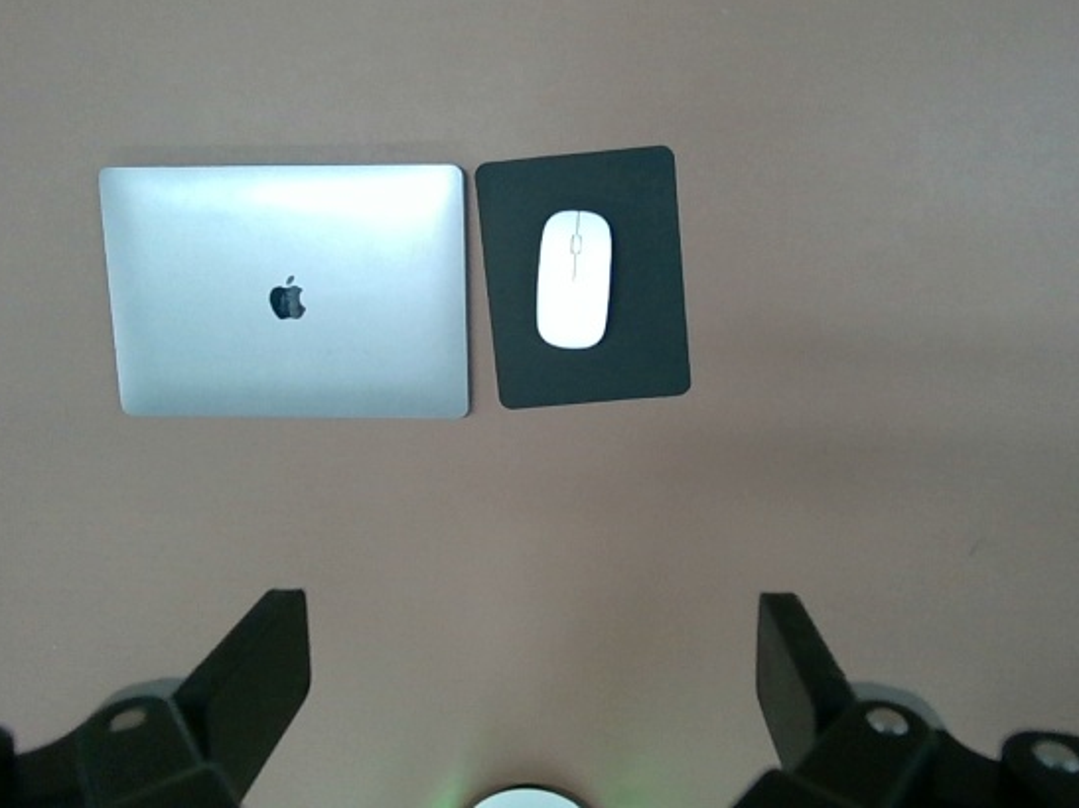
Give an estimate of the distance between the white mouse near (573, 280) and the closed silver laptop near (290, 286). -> ~23.7 cm
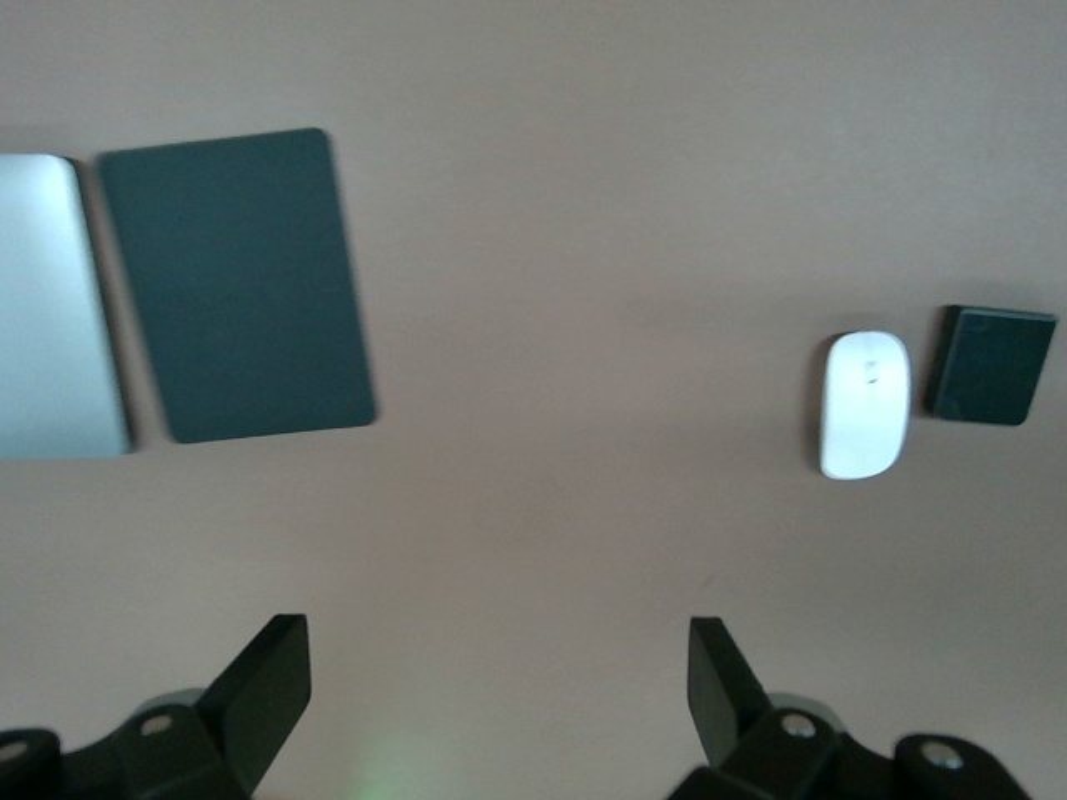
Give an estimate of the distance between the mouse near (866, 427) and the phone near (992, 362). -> ~10.3 cm
